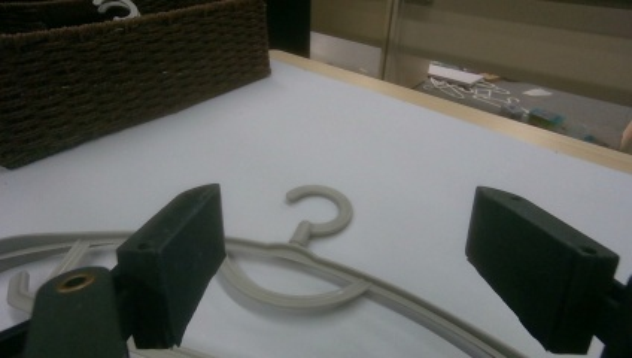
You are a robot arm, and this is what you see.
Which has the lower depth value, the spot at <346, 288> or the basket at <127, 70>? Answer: spot at <346, 288>
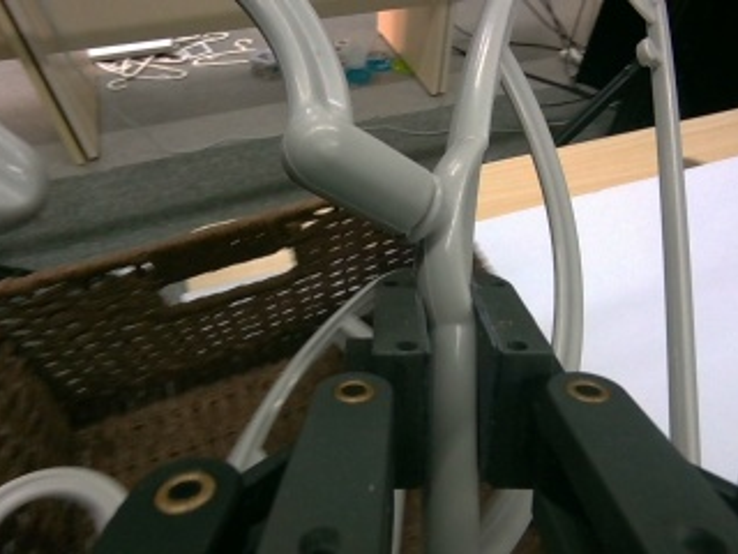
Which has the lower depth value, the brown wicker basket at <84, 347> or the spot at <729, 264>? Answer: brown wicker basket at <84, 347>
